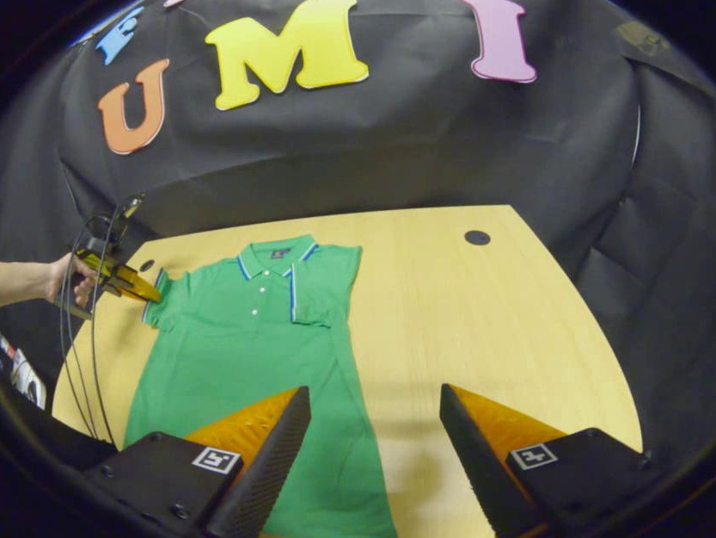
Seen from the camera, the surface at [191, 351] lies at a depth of 365 mm.
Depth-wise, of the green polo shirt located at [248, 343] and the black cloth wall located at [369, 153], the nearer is the green polo shirt.
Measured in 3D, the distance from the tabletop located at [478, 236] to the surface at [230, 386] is 542 mm.
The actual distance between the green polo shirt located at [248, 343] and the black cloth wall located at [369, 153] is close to 480 mm.
